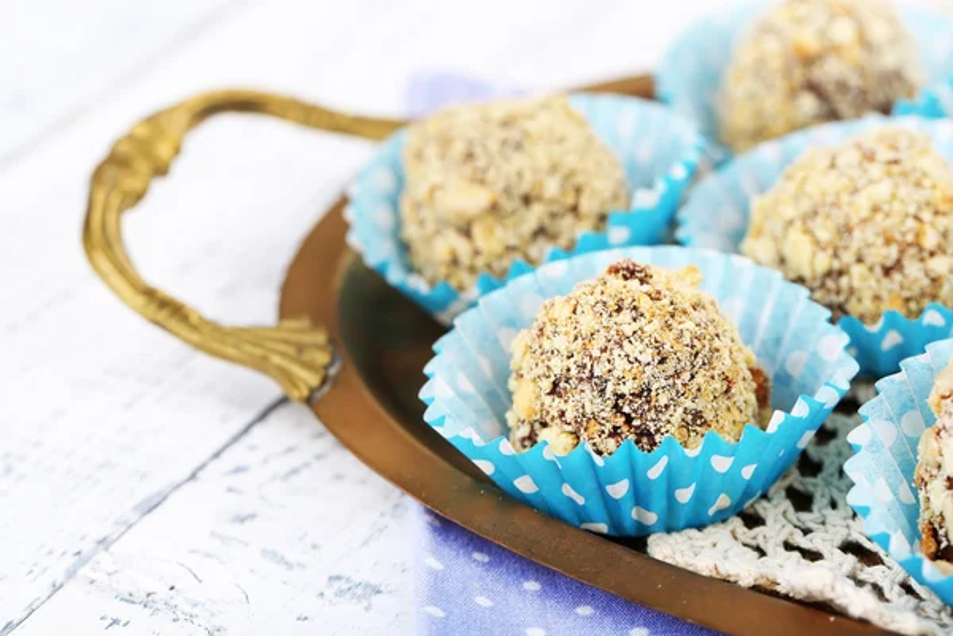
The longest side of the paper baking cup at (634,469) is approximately 2.5 in.
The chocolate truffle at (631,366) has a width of 1.4 in.
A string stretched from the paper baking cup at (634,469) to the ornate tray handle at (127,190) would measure 4.4 in.
